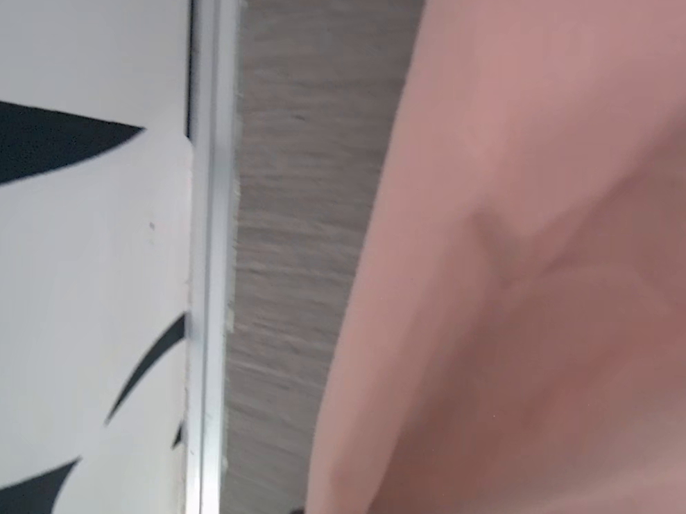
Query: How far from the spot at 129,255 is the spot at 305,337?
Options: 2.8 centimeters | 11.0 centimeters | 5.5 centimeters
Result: 11.0 centimeters
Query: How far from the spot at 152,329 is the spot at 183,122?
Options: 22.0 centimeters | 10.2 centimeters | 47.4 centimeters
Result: 10.2 centimeters
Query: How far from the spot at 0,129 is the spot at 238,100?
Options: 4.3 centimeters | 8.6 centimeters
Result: 8.6 centimeters
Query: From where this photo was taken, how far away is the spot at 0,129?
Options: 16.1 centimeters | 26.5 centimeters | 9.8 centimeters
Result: 16.1 centimeters
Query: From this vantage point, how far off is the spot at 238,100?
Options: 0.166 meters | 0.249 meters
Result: 0.166 meters
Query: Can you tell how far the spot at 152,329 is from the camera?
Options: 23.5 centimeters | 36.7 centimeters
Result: 23.5 centimeters
